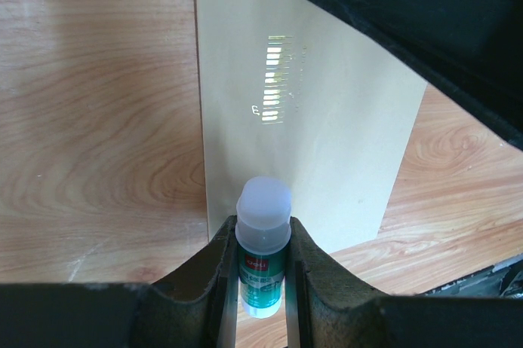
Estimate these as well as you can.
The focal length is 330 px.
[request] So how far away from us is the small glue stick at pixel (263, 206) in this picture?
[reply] ~9.9 centimeters
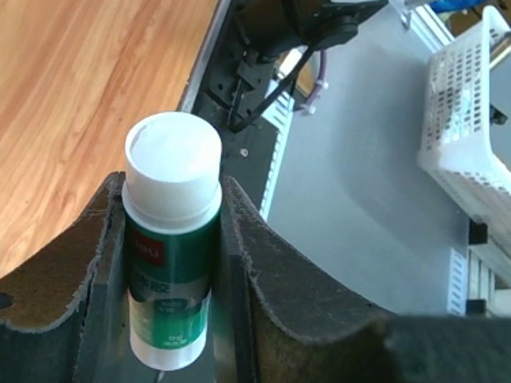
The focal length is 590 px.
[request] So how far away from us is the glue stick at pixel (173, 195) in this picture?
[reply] ~10.4 centimeters
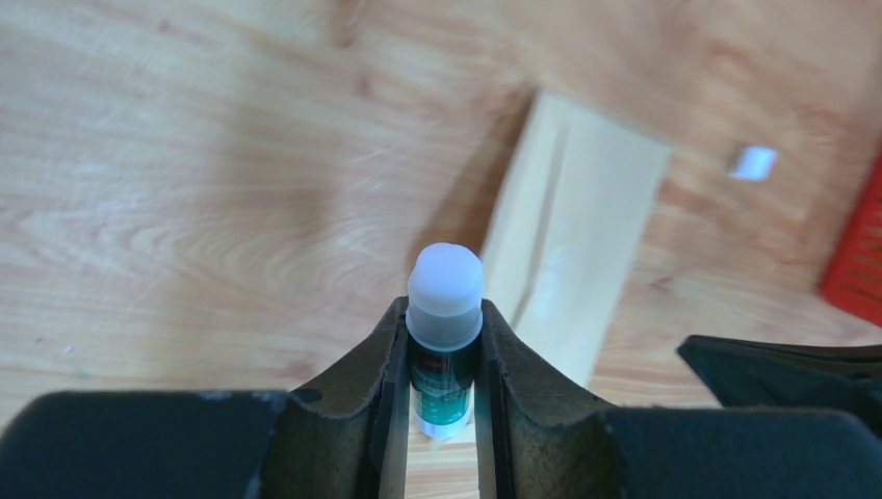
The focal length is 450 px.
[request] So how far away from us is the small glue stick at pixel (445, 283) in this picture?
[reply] ~9.9 centimeters
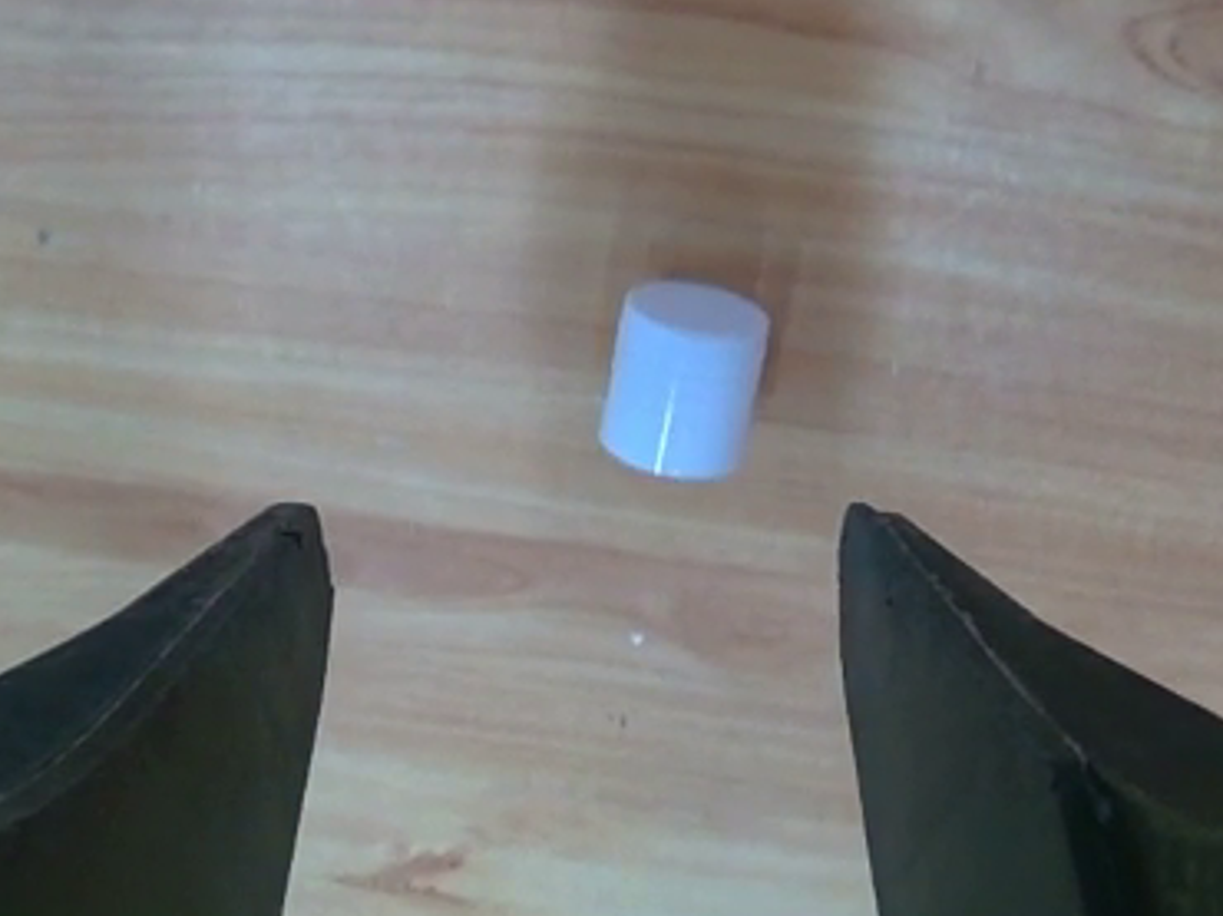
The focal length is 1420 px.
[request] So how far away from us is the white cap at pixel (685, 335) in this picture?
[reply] ~18.5 centimeters
